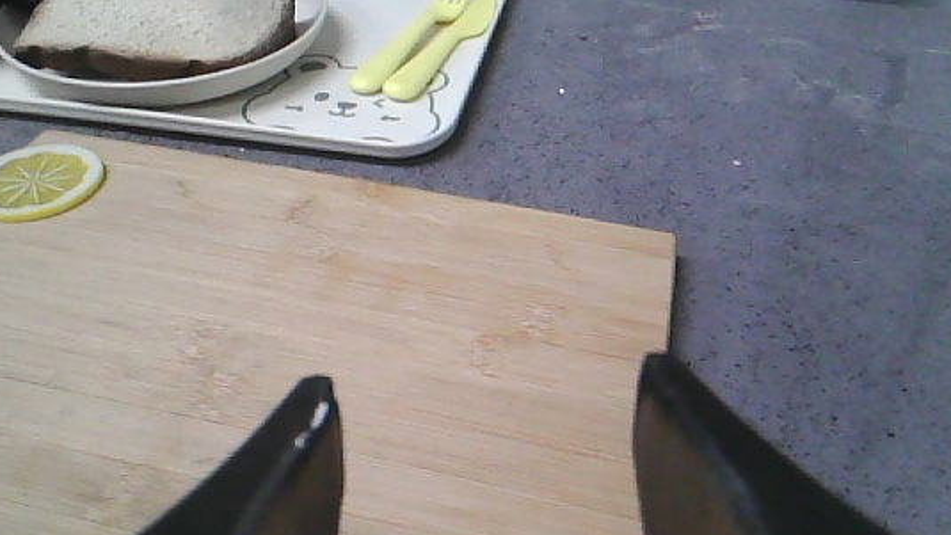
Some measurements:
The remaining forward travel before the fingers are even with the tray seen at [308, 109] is 39 cm.
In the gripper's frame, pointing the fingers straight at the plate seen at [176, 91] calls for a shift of 17 cm left and 5 cm down.
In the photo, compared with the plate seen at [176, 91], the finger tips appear lower.
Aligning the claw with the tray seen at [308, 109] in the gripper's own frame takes 10 cm left and 6 cm down.
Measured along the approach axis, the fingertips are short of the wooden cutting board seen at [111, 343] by 20 cm.
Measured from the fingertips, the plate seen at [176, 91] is 41 cm away.
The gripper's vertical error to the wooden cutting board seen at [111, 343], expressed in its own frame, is 10 cm down.
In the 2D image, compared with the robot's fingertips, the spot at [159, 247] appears higher.
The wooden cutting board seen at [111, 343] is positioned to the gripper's left.
